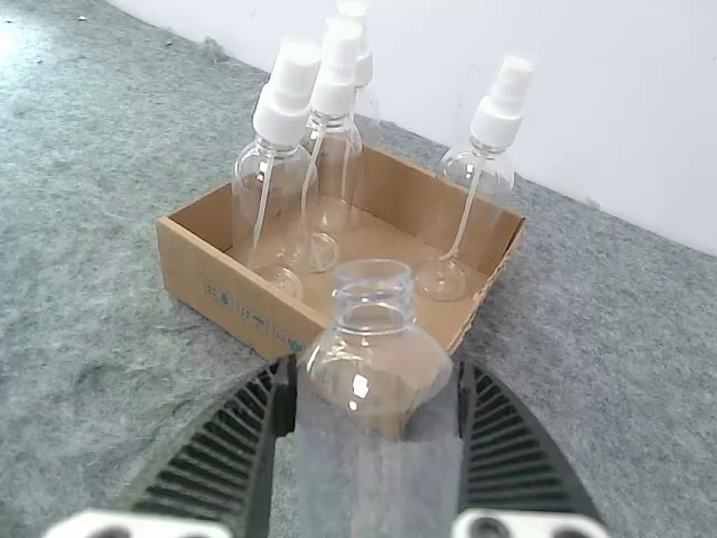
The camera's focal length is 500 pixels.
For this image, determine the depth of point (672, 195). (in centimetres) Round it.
42 cm
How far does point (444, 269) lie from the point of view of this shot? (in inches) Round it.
13 in
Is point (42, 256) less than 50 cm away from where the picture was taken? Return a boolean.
true
